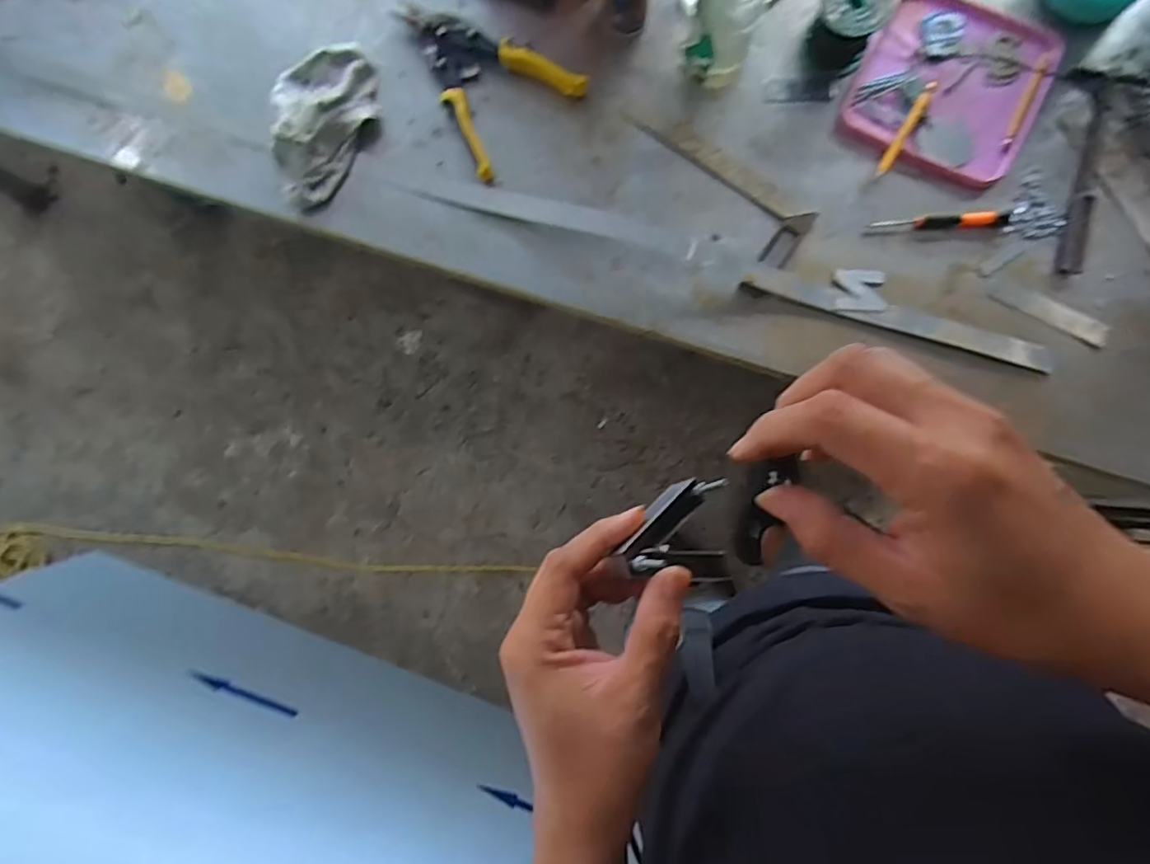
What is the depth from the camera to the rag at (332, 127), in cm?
67.4
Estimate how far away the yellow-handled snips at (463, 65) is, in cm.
67.9
